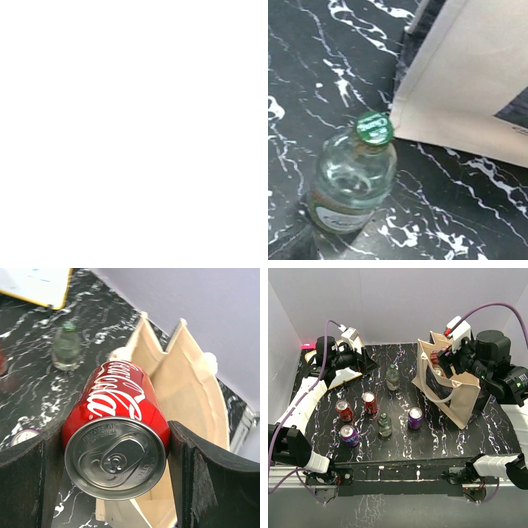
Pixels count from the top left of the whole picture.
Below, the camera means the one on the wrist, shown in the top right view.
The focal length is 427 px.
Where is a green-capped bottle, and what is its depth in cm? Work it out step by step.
Pixel: (352, 180)
Edge pixels: (317, 162), (392, 183)
Span in the image = sqrt((392 - 317)**2 + (183 - 162)**2) = 78 px
Physical span ~ 5.9 cm
Distance = focal length * physical span / span in the image = 427 * 5.9 / 78 = 32.3 cm
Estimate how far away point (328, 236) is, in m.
0.412
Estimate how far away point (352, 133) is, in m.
0.280
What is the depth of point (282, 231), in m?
0.399
